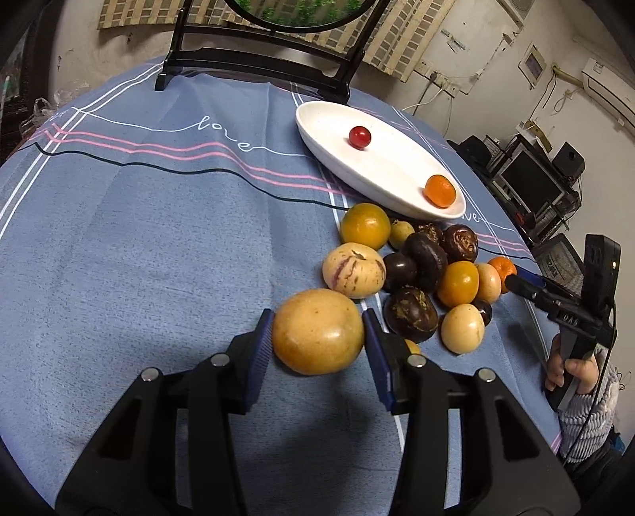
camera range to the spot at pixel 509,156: 117 cm
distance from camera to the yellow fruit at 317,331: 10 cm
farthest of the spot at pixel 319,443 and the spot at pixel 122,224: The spot at pixel 122,224
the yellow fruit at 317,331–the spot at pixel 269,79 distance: 50 cm
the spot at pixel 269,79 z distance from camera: 40 cm
